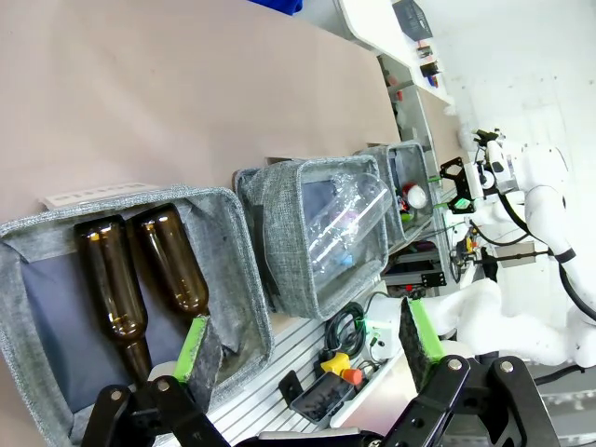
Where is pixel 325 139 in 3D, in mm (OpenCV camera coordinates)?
(57, -186, 685)

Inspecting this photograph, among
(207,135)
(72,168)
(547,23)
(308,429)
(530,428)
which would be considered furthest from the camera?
(547,23)

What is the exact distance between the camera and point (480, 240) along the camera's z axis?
2.393 meters

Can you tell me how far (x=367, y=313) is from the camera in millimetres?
956

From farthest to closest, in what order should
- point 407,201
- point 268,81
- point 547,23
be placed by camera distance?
point 547,23 → point 407,201 → point 268,81

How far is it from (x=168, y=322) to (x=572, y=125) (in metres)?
3.519

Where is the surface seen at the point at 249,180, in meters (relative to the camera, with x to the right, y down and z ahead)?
(-0.071, -0.070, 0.483)

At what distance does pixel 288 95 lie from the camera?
605 millimetres

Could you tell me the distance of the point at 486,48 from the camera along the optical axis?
8.834 ft

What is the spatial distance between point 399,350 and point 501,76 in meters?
3.050

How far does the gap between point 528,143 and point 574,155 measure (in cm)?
49.3

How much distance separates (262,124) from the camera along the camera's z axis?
54.3cm

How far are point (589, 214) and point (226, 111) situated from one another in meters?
3.416

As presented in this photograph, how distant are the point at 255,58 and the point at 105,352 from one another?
1.691 ft

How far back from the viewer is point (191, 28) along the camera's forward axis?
1.447ft

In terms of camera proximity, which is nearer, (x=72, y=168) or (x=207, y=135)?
(x=72, y=168)

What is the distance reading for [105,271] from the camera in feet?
0.912

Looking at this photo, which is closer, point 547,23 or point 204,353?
point 204,353

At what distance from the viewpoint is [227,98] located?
487 mm

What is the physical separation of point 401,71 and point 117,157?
5.039 feet

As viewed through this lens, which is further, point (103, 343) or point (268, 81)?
point (268, 81)

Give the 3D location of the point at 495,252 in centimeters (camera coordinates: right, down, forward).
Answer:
(171.4, 21.0, 258.4)

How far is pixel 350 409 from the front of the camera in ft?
2.585
